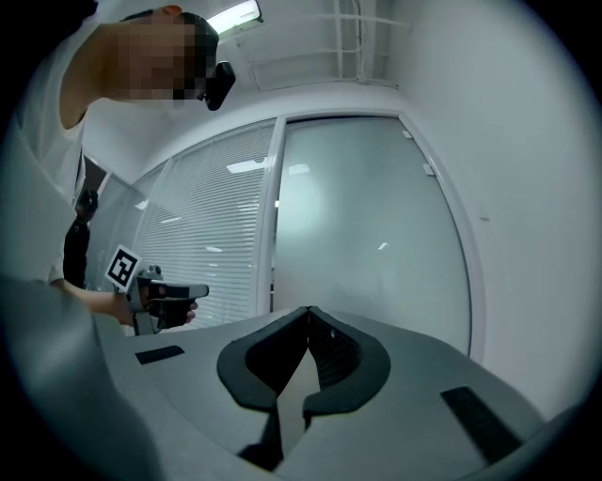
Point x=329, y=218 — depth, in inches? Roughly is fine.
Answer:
25 in
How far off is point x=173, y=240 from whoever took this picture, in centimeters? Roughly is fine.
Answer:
68 cm
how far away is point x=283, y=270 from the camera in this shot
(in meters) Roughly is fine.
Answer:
0.59 m
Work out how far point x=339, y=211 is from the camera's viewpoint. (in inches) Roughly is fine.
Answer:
25 in
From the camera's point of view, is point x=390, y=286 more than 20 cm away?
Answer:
yes
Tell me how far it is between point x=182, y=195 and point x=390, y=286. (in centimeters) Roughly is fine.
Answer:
133 cm
